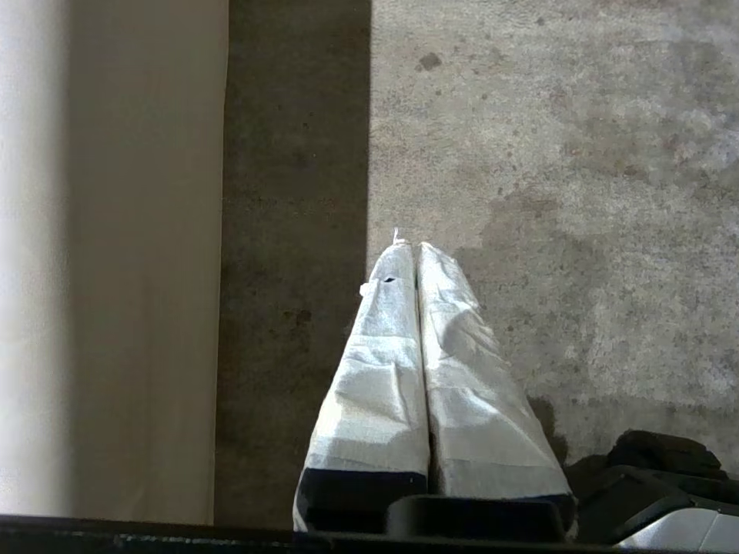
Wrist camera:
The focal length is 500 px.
Tell me the distance between the camera and the carpet @ [603, 191]. Reply in plain English.
=> 23.2 inches or so.
Depth reading at the spot at pixel [239, 474]? Reply in plain English.
=> Looks like 22.5 inches.
For this image, determine the depth of the spot at pixel [4, 222]. Reply in plain English.
=> About 5.9 inches.
